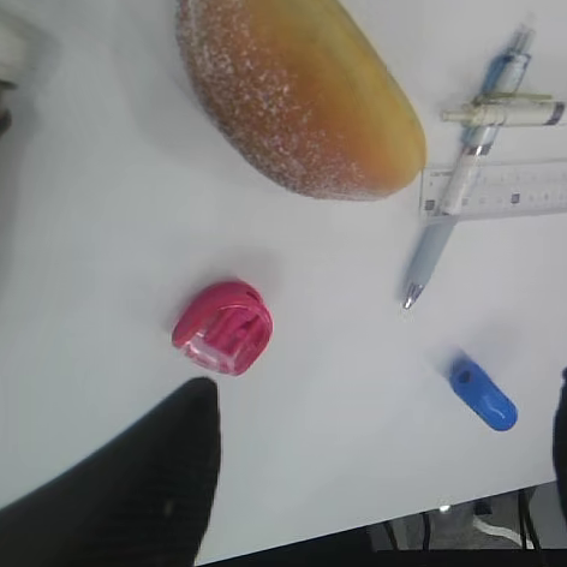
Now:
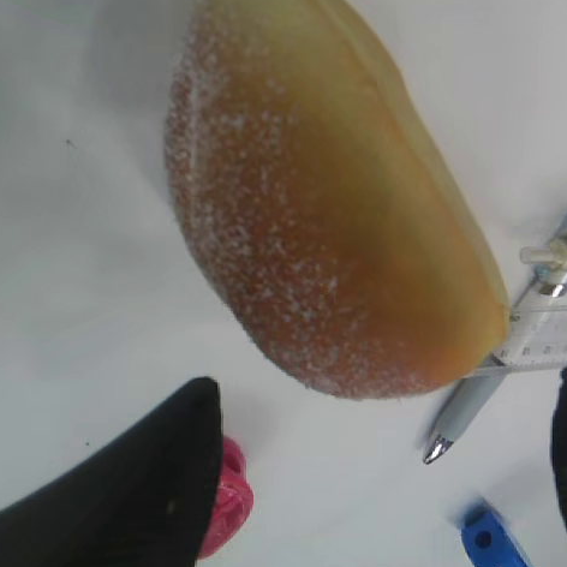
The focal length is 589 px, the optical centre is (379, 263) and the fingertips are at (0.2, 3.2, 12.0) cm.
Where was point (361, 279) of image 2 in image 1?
[303, 85]
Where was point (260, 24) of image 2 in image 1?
out of view
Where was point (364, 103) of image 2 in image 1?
out of view
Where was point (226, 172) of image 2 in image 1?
[212, 22]
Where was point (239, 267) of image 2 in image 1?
[228, 82]
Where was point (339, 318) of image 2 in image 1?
[294, 113]
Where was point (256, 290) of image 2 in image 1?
[240, 96]
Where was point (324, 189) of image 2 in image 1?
[271, 24]
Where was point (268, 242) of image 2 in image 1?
[242, 62]
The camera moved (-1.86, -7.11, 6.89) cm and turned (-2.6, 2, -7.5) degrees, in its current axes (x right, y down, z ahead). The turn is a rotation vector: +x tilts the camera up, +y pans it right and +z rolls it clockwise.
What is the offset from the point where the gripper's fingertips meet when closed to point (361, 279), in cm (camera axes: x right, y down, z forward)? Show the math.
In image 1: (303, 85)
Lens distortion: small
Corrected for the turn = (303, 85) rotated by (2.6, -2, 7.5) degrees = (307, 45)
Shift in y = 45 − 279 = -234 px
Pixels from centre = 45 − 263 = -218 px
Depth = (focal length × move down − pixels from centre × move ahead) ÷ shift = (589 × (-7.11) − (-218) × 6.89) ÷ (-234) = (-4187.79 − (-1502.02)) ÷ (-234) = -2685.77 ÷ (-234) = 11.5 cm
Right of the camera = (x − centre x) × depth ÷ focal length = (361 − 379) × 11.5 ÷ 589 = -0.4 cm
Down from the camera = (y − centre y) × depth ÷ focal length = (279 − 263) × 11.5 ÷ 589 = 0.3 cm
Offset = (right, down, depth) − fingertips = (-0.4, 0.3, 11.5) − (0.2, 3.2, 12.0) = (-0.6, -2.9, -0.5) cm
Would closing now pinch that exact spot? no
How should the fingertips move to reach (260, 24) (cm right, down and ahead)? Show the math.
In image 1: out of view, so can't triangulate
Depth by eye ≈ 10.6 cm
Right of the camera = (x − centre x) × depth ÷ focal length = (260 − 379) × 10.6 ÷ 589 = -2.1 cm
Down from the camera = (y − centre y) × depth ÷ focal length = (24 − 263) × 10.6 ÷ 589 = -4.3 cm
Offset = (right, down, depth) − fingertips = (-2.1, -4.3, 10.6) − (0.2, 3.2, 12.0) = (-2.3, -7.5, -1.4) cm
Would closing now pinch that exact spot? no
